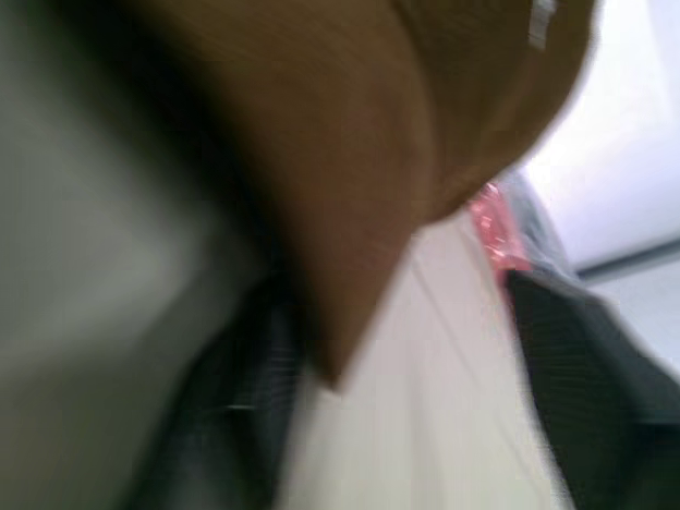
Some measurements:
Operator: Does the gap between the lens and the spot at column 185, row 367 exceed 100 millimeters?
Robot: no
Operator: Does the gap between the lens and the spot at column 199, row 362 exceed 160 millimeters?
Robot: no
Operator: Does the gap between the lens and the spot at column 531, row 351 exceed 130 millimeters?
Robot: no
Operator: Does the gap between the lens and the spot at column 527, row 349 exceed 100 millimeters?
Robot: no
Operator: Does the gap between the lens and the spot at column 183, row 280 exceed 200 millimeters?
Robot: no
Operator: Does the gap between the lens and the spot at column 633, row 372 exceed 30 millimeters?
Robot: yes
